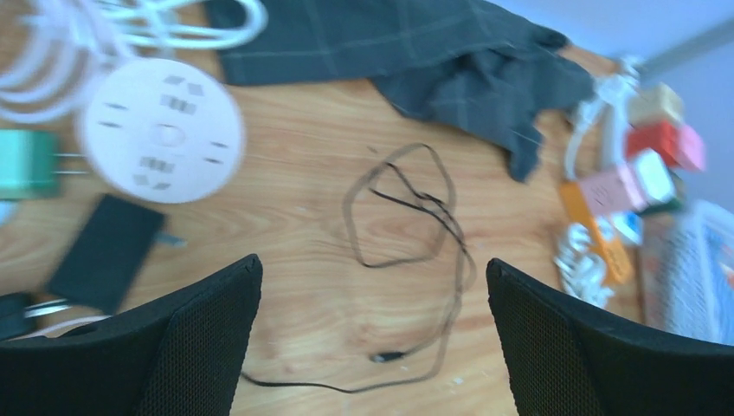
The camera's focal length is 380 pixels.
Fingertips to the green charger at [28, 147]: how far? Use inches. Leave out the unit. 9.5
